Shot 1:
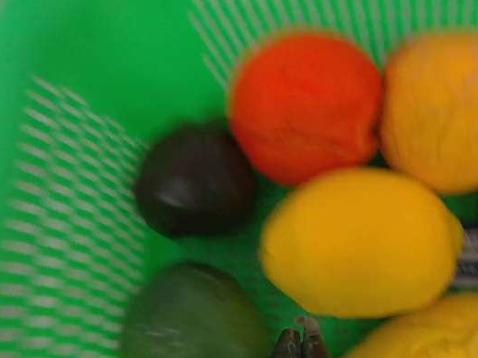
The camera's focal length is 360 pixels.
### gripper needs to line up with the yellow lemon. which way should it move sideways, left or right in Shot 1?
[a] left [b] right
[b]

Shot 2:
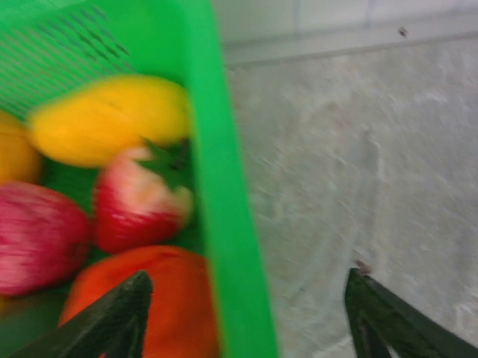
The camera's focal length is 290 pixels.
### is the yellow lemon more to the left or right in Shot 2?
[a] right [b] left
[b]

